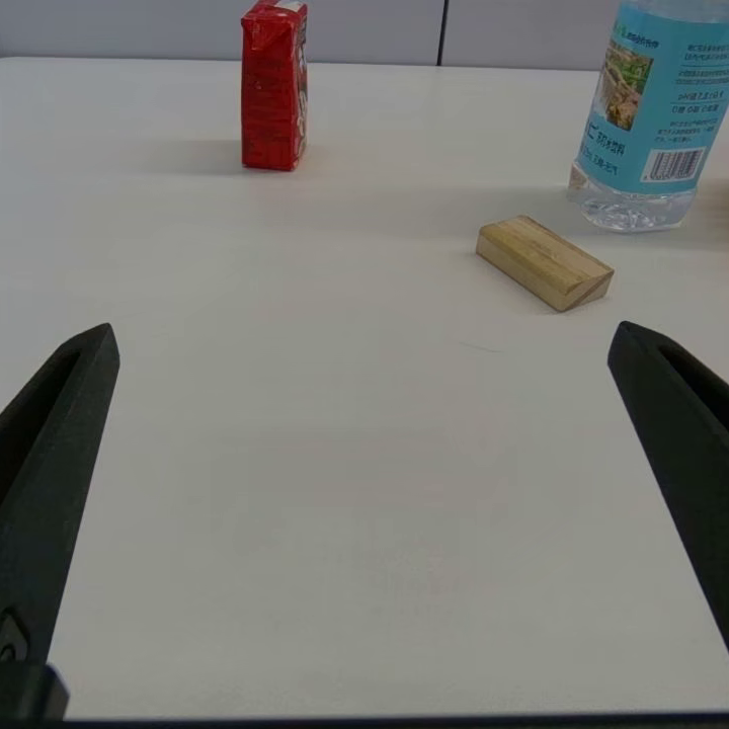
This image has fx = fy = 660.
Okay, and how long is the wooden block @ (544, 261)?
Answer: roughly 66 mm
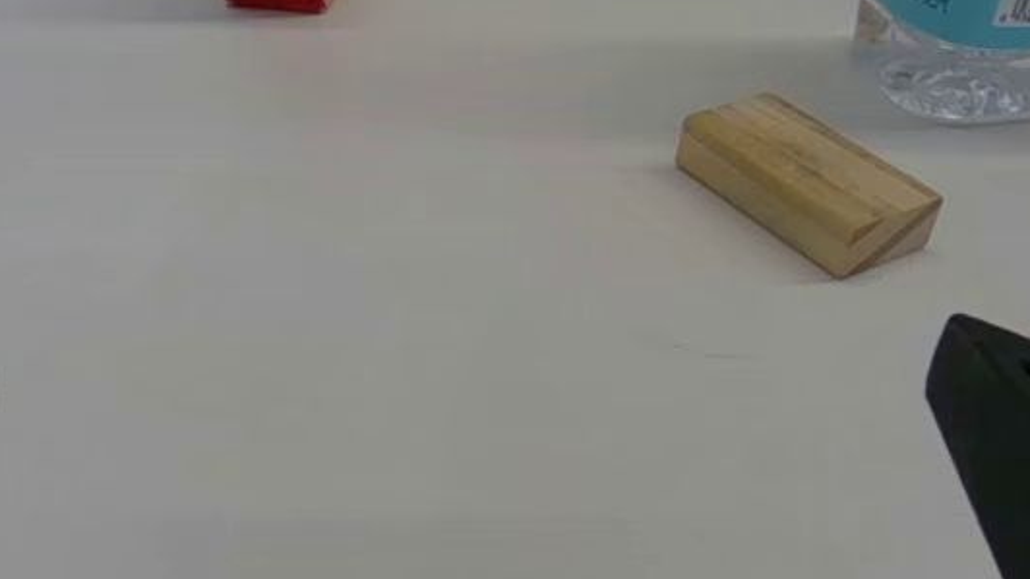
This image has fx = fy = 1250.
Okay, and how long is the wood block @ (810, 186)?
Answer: roughly 66 mm
